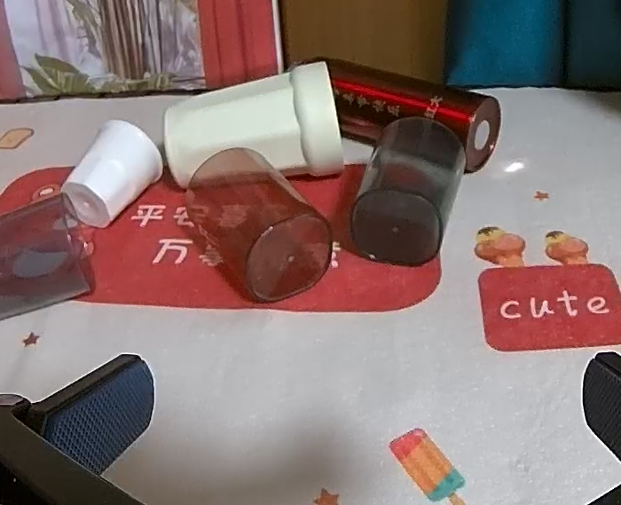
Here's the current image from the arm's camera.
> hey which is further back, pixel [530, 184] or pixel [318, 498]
Pixel [530, 184]
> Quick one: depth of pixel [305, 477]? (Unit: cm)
Approx. 31.8 cm
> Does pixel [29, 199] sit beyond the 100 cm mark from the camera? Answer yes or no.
No
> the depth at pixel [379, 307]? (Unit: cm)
Approx. 41.0 cm
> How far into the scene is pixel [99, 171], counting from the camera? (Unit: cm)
Approx. 47.7 cm
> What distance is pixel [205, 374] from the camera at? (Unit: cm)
Approx. 37.8 cm
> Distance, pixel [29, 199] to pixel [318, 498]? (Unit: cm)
Approx. 38.0 cm
